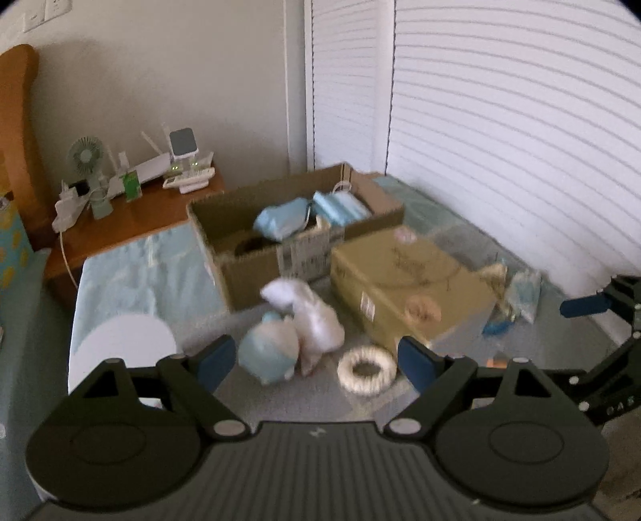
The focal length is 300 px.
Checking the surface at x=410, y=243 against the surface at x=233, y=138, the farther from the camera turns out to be the surface at x=233, y=138.
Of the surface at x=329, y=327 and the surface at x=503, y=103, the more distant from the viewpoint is the surface at x=503, y=103.
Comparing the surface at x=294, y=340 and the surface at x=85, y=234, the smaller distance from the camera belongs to the surface at x=294, y=340.
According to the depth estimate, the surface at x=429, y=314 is 8.3 in from the camera.
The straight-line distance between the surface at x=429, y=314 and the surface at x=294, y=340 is 4.2 in.
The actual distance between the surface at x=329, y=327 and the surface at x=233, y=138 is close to 33.4 in.
